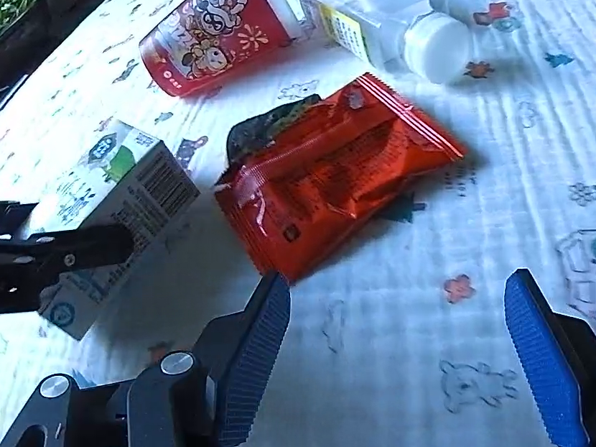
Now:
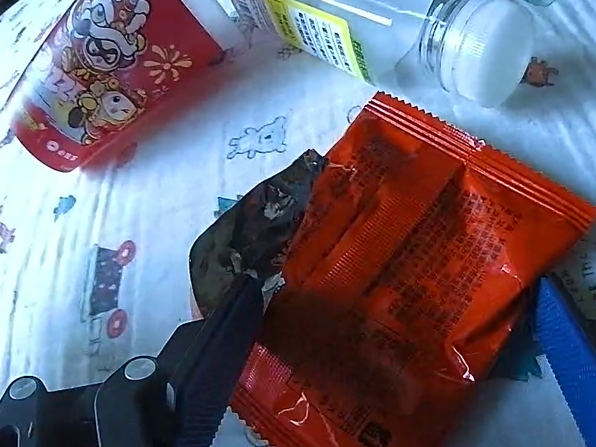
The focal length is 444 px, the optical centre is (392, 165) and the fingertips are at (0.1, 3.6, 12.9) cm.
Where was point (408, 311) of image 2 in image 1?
[336, 177]
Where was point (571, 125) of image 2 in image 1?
[487, 100]
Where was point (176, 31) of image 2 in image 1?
[261, 19]
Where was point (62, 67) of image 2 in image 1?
[185, 26]
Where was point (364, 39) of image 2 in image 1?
[370, 37]
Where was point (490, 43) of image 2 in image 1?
[430, 40]
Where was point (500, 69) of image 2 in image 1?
[438, 59]
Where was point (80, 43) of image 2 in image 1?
[199, 14]
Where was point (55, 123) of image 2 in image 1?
[173, 60]
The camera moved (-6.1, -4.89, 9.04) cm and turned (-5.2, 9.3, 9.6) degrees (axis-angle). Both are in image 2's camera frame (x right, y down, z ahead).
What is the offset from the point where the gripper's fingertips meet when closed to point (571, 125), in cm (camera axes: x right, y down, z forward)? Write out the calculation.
Same point in image 1: (487, 100)
Lens distortion: small
Without the rotation = (487, 100) rotated by (5.2, -9.3, -9.6) degrees = (399, 51)
Shift in x = 399 − 571 = -172 px
Pixels from centre = 399 − 392 = 7 px
Depth = (focal length × move right − pixels from centre × move ahead) / shift = (444 × (-6.1) − 7 × 9.04) / (-172) = (-2708.4 − 63.28) / (-172) = -2771.68 / (-172) = 16.1 cm
Right of the camera ≈ 6.9 cm
Down from the camera ≈ -1.6 cm
Offset = (right, down, depth) − fingertips = (6.9, -1.6, 16.1) − (0.1, 3.6, 12.9) = (6.8, -5.2, 3.2) cm
Would closing now pinch that exact spot? no
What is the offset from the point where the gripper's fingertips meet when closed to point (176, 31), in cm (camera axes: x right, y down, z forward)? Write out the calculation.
Same point in image 1: (261, 19)
Lens distortion: noticeable, but triangulation still works here
Without the rotation = (261, 19) rotated by (5.2, -9.3, -9.6) degrees = (143, -6)
Shift in y = -6 − 31 = -37 px
Pixels from centre = -6 − 165 = -171 px
Depth = (focal length × move down − pixels from centre × move ahead) / shift = (444 × (-4.89) − (-171) × 9.04) / (-37) = (-2171.16 − (-1545.84)) / (-37) = -625.32 / (-37) = 16.9 cm
Right of the camera ≈ -9.4 cm
Down from the camera ≈ -5.7 cm
Offset = (right, down, depth) − fingertips = (-9.4, -5.7, 16.9) − (0.1, 3.6, 12.9) = (-9.5, -9.3, 4.0) cm
Would closing now pinch that exact spot? no
